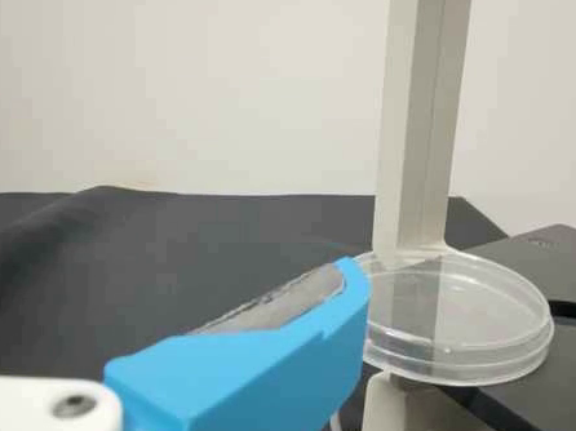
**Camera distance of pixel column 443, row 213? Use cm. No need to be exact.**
33 centimeters.

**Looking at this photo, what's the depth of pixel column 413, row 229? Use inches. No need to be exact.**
12 inches.

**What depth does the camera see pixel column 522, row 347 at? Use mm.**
211 millimeters.

